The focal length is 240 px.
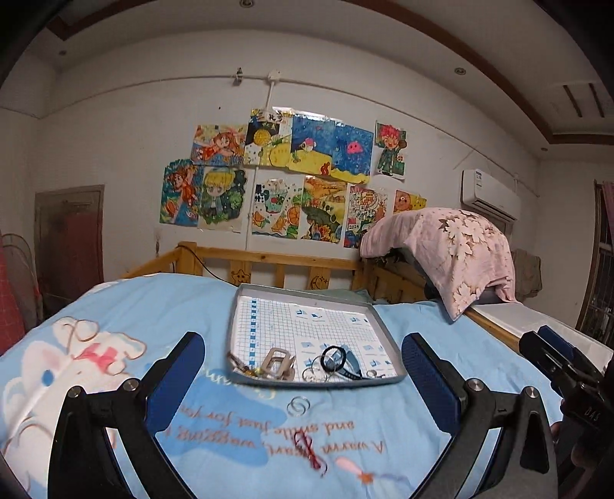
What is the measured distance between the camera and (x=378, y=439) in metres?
0.265

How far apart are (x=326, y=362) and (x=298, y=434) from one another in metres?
0.184

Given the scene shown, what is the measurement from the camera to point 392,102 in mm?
1234

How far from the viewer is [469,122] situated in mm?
1353

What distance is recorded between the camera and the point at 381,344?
1.743ft

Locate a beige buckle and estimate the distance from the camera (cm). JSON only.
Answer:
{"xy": [275, 360], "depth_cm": 40.5}

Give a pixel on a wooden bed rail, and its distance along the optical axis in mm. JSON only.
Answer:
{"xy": [281, 263], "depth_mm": 1328}

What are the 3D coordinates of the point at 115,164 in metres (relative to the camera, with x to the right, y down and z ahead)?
(-1.198, -0.659, 1.034)

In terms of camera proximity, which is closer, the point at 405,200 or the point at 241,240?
the point at 241,240

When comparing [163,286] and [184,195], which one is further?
[184,195]

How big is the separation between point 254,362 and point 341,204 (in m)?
1.140

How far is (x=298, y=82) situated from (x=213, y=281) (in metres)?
1.299

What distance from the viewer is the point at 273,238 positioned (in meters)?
1.329

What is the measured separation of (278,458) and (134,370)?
223 mm

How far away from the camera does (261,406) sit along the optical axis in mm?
307

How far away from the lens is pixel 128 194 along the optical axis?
1105 millimetres

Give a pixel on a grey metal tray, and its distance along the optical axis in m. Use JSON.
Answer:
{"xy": [388, 342], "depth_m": 0.517}

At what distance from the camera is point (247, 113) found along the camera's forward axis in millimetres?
1127

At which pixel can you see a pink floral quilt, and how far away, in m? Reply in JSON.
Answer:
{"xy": [457, 246], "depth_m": 0.690}

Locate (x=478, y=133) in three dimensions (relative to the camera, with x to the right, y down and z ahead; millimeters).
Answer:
(1530, -1173, 1389)

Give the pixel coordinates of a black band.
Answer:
[333,358]

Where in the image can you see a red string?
(310, 449)
